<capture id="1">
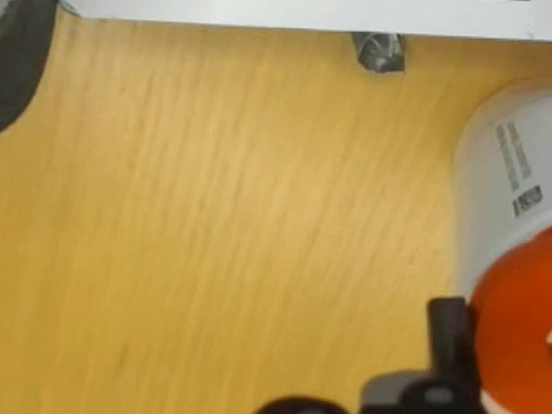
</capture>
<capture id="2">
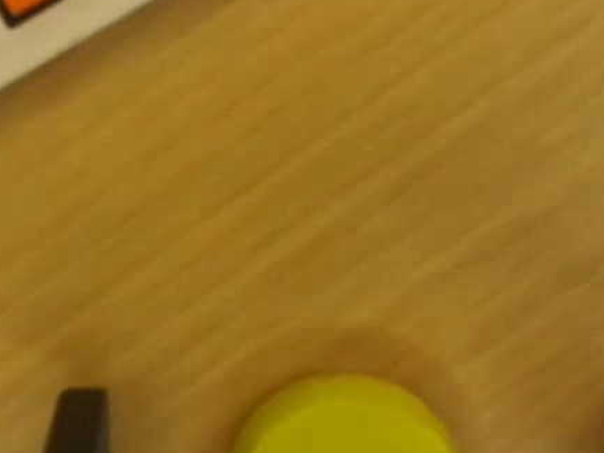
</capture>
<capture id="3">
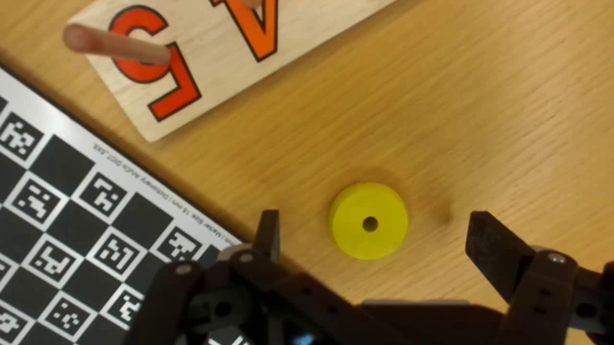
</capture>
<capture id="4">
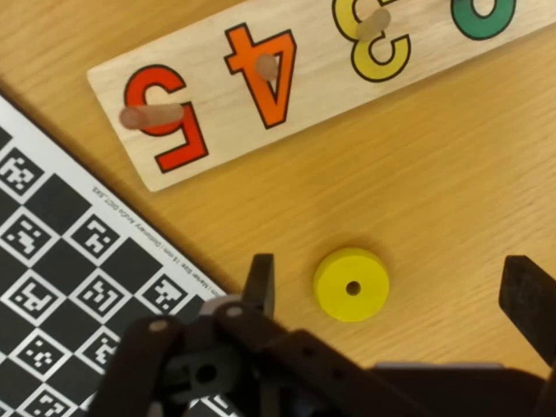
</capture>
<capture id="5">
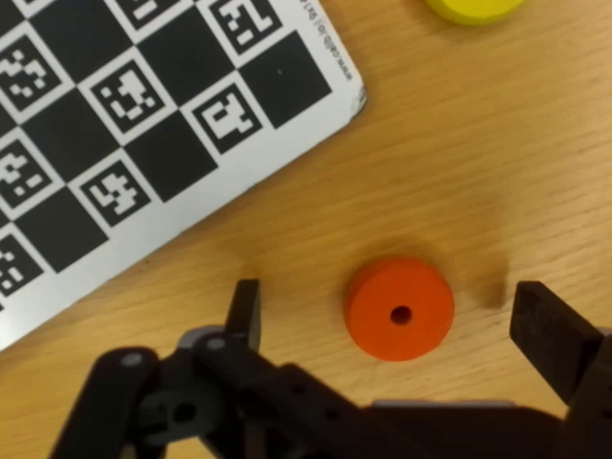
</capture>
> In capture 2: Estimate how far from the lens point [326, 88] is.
150 millimetres.
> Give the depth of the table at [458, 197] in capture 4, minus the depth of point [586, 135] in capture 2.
40 millimetres.
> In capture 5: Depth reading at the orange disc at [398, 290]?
156 millimetres.
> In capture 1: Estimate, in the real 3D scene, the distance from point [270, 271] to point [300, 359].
40 millimetres.
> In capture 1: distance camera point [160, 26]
267 millimetres.
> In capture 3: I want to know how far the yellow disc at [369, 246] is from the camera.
164 millimetres.
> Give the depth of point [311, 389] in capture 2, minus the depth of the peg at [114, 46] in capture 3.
60 millimetres.
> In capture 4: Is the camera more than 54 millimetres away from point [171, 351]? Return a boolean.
True
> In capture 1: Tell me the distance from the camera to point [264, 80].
272 millimetres.
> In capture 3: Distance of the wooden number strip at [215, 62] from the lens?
136 millimetres.
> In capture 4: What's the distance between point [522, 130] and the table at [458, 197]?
41 millimetres.
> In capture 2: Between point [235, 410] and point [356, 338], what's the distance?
22 millimetres.
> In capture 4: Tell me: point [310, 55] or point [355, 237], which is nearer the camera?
Point [310, 55].
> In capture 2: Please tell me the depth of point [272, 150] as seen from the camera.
151 millimetres.
